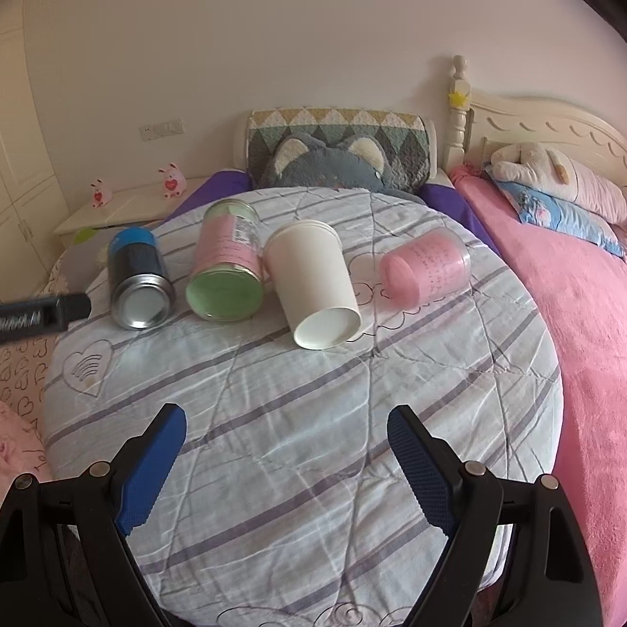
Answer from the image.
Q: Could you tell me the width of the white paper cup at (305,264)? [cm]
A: 5.8 cm.
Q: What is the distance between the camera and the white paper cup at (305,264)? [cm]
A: 22.8 cm.
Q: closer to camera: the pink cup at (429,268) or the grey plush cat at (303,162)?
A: The pink cup.
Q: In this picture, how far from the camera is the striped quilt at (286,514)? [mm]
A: 153 mm.
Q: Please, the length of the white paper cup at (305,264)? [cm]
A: 11.0 cm.
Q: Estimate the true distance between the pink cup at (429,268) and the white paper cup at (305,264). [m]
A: 0.104 m.
